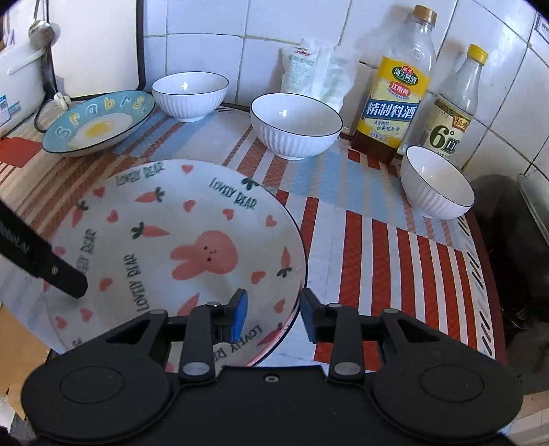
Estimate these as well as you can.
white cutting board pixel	Not in view
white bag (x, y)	column 316, row 69
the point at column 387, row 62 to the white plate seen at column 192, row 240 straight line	33.2cm
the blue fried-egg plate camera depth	32.8cm
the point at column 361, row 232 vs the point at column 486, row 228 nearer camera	The point at column 361, row 232
